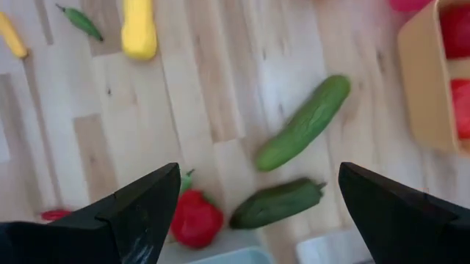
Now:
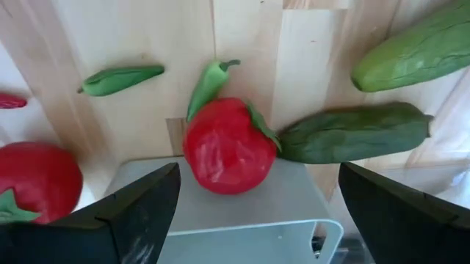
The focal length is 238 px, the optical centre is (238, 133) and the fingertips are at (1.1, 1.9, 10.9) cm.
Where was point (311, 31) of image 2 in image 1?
[230, 150]
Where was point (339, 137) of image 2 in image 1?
[265, 203]
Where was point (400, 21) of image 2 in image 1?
[272, 132]
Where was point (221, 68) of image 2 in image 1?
[187, 175]
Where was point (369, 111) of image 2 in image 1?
[283, 186]
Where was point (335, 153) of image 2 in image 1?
[267, 216]
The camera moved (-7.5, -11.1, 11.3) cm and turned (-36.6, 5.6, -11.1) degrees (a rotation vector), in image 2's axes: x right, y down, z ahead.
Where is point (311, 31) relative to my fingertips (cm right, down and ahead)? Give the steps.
In image 1: (230, 150)
Lens distortion: small
Corrected for the turn = (230, 150) rotated by (36.6, -5.6, 11.1) degrees = (216, -24)
Disparity in x = 216 - 311 = -95 px
Pixels from centre = 216 - 238 = -22 px
Depth = (focal length * move right - pixels from centre * move ahead) / disparity = (238 * (-7.5) - (-22) * 11.3) / (-95) = (-1785 - (-248.6)) / (-95) = -1536.4 / (-95) = 16.2 cm
Right of the camera = (x - centre x) * depth / focal length = (311 - 238) * 16.2 / 238 = 5.0 cm
Down from the camera = (y - centre y) * depth / focal length = (31 - 133) * 16.2 / 238 = -6.9 cm
Offset = (right, down, depth) - fingertips = (5.0, -6.9, 16.2) - (1.1, 1.9, 10.9) = (3.9, -8.8, 5.3) cm
Would the fingertips close on that exact spot? no
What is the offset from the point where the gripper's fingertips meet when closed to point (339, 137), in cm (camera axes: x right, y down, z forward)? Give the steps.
In image 1: (265, 203)
Lens distortion: small
Corrected for the turn = (265, 203) rotated by (36.6, -5.6, 11.1) degrees = (242, 48)
Disparity in x = 242 - 339 = -97 px
Pixels from centre = 242 - 238 = 4 px
Depth = (focal length * move right - pixels from centre * move ahead) / disparity = (238 * (-7.5) - 4 * 11.3) / (-97) = (-1785 - 45.2) / (-97) = -1830.2 / (-97) = 18.9 cm
Right of the camera = (x - centre x) * depth / focal length = (339 - 238) * 18.9 / 238 = 8.0 cm
Down from the camera = (y - centre y) * depth / focal length = (137 - 133) * 18.9 / 238 = 0.3 cm
Offset = (right, down, depth) - fingertips = (8.0, 0.3, 18.9) - (1.1, 1.9, 10.9) = (6.9, -1.6, 8.0) cm
Would the fingertips close on that exact spot? no
